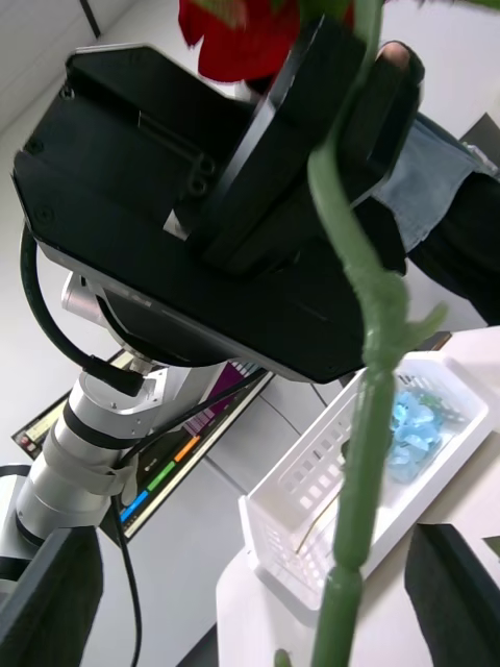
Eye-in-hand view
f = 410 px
Input: Check which of the point at <189, 314> and the point at <78, 35> is farther from the camera.
Output: point at <78, 35>
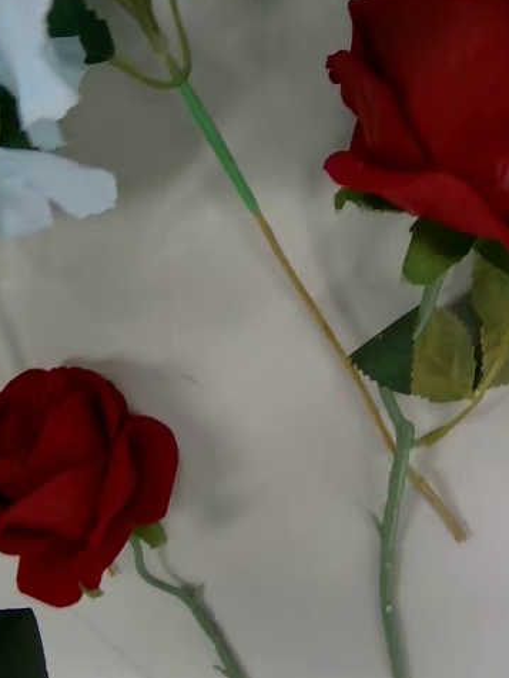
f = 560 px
Input: Check which of the point at <190, 231> and the point at <40, 319> is farther from the camera.
Output: point at <40, 319>
